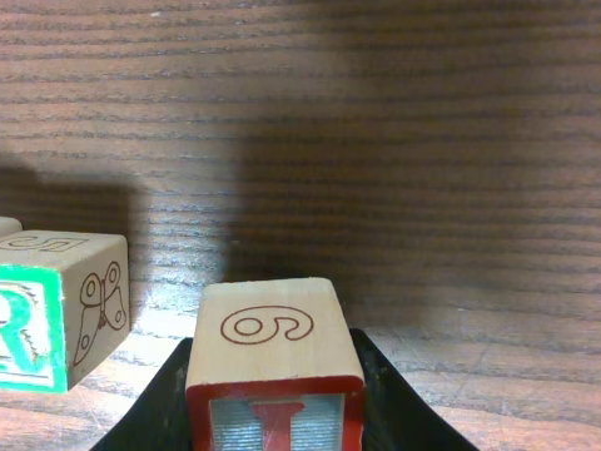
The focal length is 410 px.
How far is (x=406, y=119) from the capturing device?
0.097 meters

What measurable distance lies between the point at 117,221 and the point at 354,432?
77 millimetres

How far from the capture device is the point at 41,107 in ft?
0.322

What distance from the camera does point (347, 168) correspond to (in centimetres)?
10.0

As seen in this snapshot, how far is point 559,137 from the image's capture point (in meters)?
0.098

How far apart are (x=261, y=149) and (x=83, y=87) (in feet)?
0.156

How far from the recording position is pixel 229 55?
0.095m

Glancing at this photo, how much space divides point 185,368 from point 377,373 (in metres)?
0.036

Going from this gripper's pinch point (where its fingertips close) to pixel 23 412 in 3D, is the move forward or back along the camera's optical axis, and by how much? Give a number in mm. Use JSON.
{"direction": "forward", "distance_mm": 20}

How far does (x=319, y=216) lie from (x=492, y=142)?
0.043m

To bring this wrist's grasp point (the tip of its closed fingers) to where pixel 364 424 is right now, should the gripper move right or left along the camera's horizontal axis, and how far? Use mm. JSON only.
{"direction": "right", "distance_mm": 18}

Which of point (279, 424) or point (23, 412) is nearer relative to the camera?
point (279, 424)

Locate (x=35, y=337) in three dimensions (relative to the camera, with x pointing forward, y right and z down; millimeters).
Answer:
(78, -54, 23)

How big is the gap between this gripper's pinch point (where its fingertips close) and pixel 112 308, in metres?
0.041

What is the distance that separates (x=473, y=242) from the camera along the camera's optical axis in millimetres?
102

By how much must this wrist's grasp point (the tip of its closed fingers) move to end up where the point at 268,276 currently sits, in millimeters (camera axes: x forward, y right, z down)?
(11, 0, -21)

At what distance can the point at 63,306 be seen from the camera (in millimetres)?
77

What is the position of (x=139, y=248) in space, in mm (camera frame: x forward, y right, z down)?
(104, -43, 6)

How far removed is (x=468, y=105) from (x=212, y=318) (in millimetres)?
75

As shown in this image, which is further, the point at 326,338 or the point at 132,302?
the point at 132,302

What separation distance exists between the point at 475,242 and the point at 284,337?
5.5 cm

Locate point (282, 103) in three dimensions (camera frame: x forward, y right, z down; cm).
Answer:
(9.7, -0.5, -2.9)

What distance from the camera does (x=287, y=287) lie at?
91 millimetres

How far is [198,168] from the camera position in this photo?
3.95 inches
